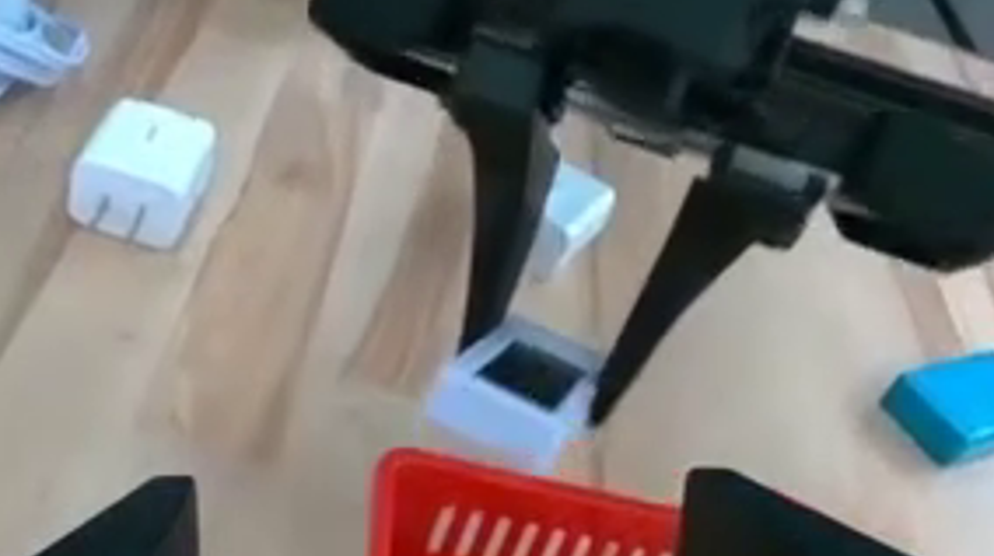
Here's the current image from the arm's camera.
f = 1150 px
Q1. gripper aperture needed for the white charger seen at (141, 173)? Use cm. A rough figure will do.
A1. Around 4 cm

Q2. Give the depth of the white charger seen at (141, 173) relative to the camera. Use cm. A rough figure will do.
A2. Around 38 cm

